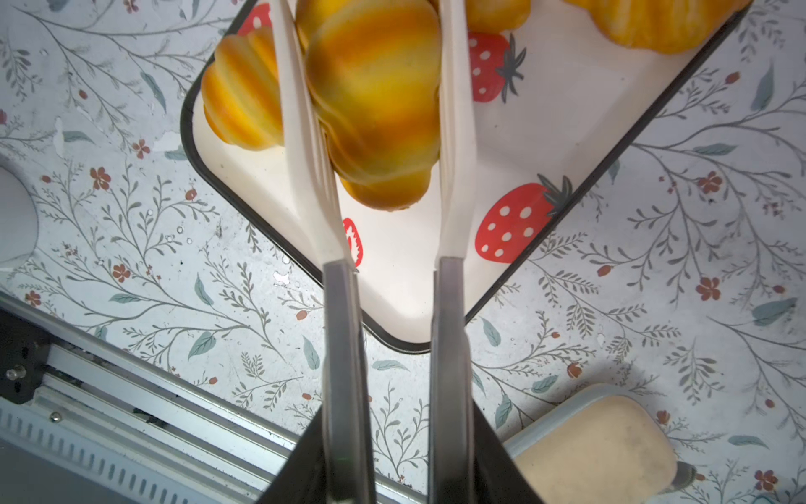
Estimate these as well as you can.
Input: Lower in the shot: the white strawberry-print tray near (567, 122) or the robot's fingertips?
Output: The robot's fingertips.
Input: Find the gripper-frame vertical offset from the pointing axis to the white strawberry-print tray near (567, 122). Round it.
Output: Up by 7 cm.
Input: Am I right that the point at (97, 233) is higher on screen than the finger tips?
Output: Yes.
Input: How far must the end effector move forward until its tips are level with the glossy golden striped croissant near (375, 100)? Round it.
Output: Around 4 cm.
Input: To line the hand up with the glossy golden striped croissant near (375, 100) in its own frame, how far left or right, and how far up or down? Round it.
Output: Left by 1 cm / up by 9 cm.
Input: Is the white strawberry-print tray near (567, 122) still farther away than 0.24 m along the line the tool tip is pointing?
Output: No.
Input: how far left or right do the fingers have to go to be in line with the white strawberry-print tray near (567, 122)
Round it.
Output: Right by 12 cm.
